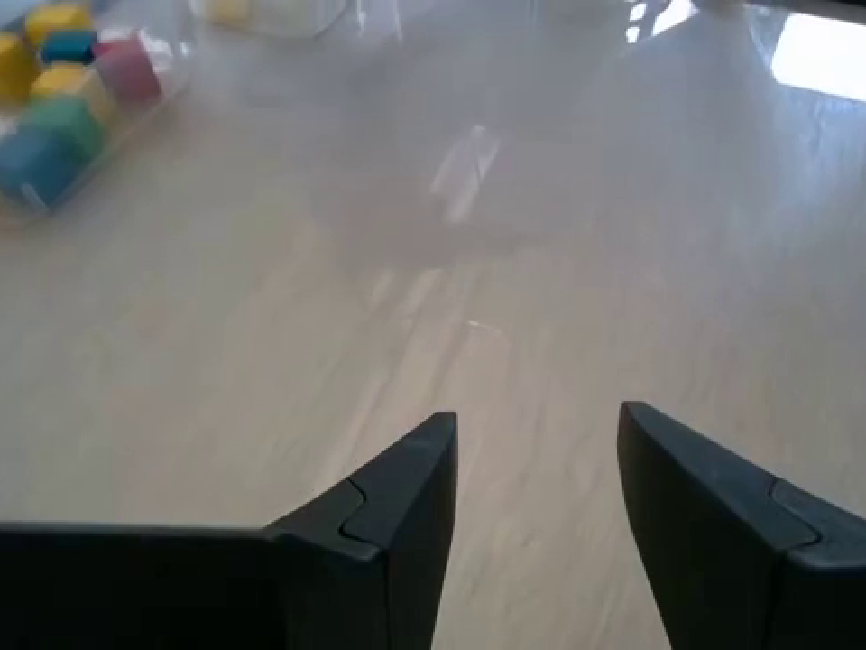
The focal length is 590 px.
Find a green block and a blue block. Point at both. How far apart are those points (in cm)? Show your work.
Green block: at (58, 114), depth ≈ 34.7 cm
Blue block: at (31, 163), depth ≈ 33.2 cm
Difference across the image ≈ 3.4 cm
Depth difference = 34.7 - 33.2 = 1.5 cm
Distance = √(difference across the image² + depth difference²) = √(3.4² + 1.5²) = 3.7 cm
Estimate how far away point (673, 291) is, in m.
0.337
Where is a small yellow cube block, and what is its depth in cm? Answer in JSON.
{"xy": [67, 78], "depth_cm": 37.0}
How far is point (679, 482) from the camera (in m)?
0.077
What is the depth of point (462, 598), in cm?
24.0
